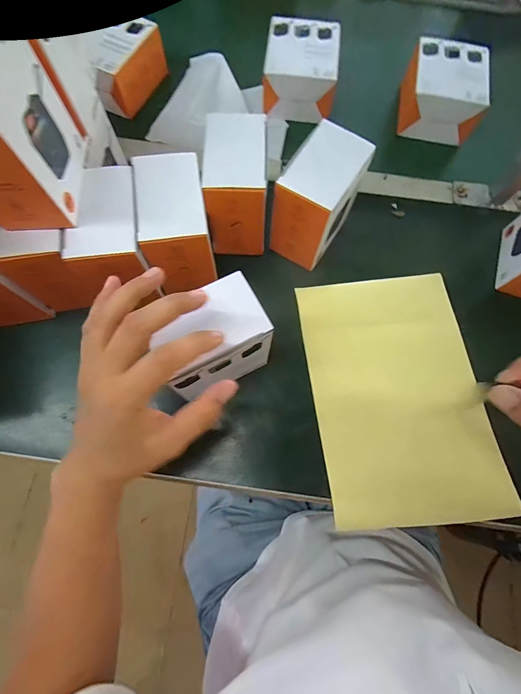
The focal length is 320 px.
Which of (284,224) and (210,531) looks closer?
(284,224)

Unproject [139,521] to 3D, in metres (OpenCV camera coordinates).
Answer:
(-0.361, 0.519, 0.963)

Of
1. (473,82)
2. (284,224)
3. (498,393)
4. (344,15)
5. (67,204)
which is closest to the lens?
(498,393)

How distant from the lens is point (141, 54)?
443 millimetres

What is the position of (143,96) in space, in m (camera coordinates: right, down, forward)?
(-0.172, -0.368, 0.476)

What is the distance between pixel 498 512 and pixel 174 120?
64.0 cm

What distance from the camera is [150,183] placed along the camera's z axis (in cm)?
32.1

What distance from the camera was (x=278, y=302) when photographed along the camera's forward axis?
469 mm

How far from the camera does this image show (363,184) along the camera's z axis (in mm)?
446

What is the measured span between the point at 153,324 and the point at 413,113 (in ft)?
1.613

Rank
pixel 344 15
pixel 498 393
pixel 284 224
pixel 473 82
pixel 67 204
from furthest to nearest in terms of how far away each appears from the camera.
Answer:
pixel 344 15, pixel 473 82, pixel 284 224, pixel 67 204, pixel 498 393

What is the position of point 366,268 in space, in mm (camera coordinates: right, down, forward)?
(186, -139, 570)

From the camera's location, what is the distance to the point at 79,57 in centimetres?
31.0

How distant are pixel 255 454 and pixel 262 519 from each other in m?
0.092

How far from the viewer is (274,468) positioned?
47.3 cm

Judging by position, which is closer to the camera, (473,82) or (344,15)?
(473,82)

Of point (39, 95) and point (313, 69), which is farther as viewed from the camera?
point (313, 69)

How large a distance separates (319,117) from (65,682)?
0.674 metres

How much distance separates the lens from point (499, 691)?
208 millimetres

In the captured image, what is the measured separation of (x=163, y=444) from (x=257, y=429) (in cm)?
28.4

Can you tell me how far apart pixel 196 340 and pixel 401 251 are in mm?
437

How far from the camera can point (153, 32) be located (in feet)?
1.460

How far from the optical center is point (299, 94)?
452 mm
